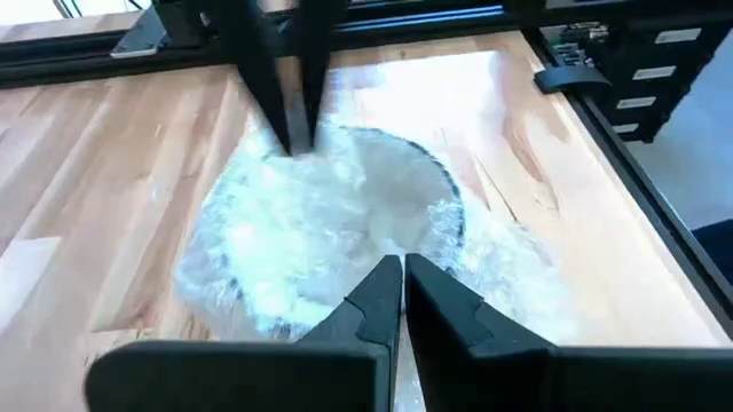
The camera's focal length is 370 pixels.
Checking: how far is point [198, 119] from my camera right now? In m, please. The camera is 0.355 m from point [198, 119].
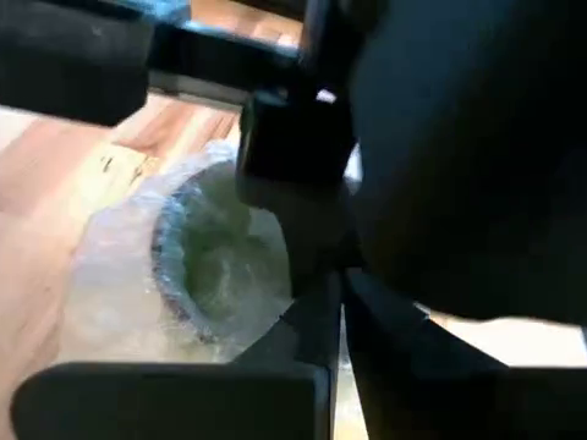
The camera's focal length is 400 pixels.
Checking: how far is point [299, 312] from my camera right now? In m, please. The camera is 0.077 m from point [299, 312].
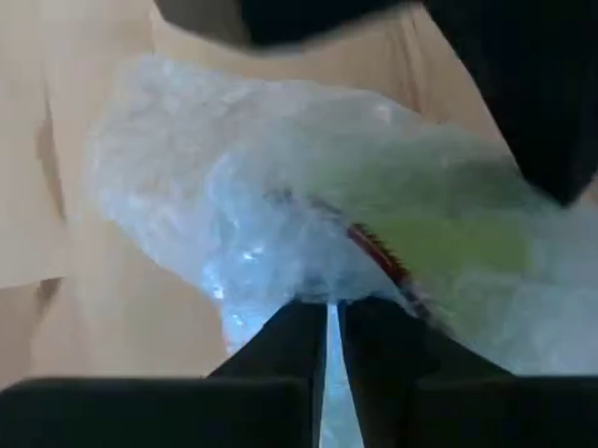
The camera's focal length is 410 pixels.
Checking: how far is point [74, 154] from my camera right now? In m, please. The camera is 0.164 m from point [74, 154].
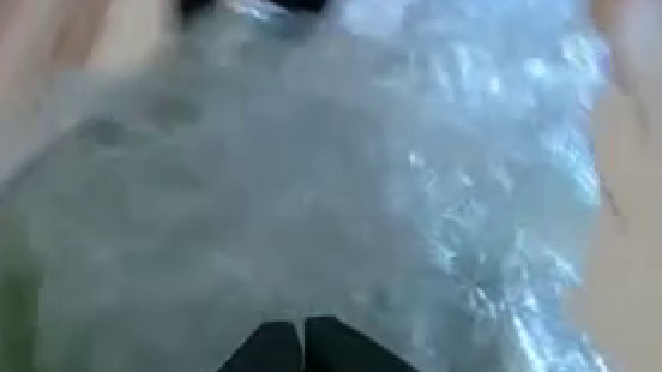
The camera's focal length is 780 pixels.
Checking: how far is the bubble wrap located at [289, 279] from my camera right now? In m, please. The camera is 0.124 m from the bubble wrap located at [289, 279].
